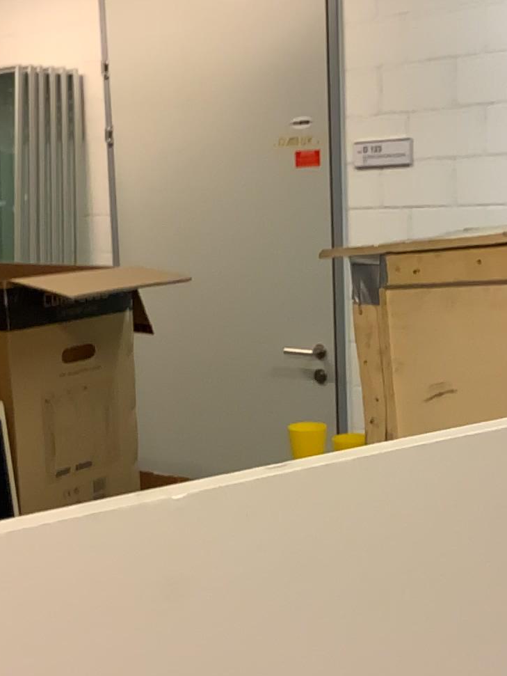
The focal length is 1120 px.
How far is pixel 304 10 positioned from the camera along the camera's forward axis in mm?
3668

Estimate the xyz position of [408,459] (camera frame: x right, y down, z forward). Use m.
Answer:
(0.11, 0.09, 0.82)

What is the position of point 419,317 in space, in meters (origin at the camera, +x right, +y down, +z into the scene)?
(0.25, -0.03, 1.66)

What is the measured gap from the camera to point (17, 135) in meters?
4.43

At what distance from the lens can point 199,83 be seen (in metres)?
4.00

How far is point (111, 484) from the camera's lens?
2.10 m

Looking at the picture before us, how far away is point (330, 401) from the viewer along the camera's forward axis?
3608 millimetres

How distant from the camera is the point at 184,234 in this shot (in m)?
4.11

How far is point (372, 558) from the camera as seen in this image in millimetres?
810

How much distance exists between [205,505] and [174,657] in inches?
3.9

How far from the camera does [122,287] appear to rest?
219 centimetres

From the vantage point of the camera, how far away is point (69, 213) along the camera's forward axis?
437 centimetres

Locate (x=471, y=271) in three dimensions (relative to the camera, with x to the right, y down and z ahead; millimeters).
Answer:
(317, -97, 1618)

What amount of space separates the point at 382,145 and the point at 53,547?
9.81ft
